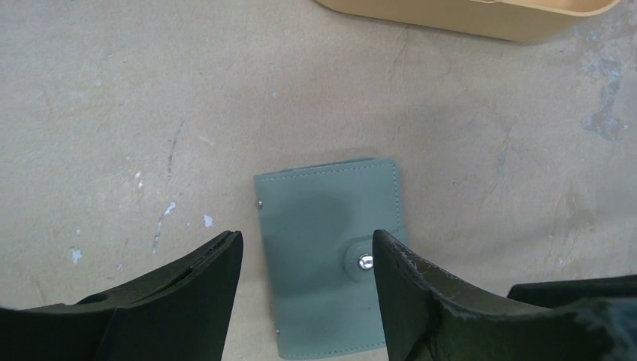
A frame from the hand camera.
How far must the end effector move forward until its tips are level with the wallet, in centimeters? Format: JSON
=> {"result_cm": 2.8}
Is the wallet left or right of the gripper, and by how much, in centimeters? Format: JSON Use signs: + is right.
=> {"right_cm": 1.1}
